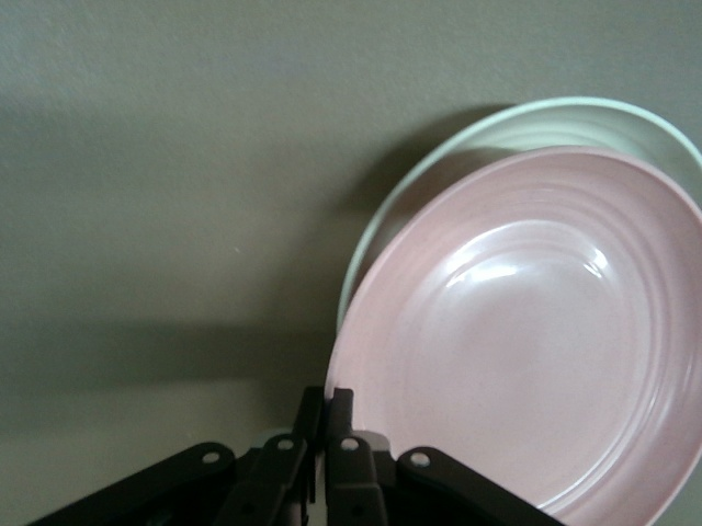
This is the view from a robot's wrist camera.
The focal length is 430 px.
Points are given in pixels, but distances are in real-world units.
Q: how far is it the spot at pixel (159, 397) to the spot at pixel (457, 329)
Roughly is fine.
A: Roughly 138 millimetres in a straight line.
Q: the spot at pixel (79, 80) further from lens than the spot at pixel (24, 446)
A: Nope.
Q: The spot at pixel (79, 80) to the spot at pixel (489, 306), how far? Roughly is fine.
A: Estimated: 176 millimetres.
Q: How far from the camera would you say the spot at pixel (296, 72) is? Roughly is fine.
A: Depth: 163 millimetres.
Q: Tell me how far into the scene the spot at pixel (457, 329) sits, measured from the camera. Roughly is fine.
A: 175 millimetres from the camera.
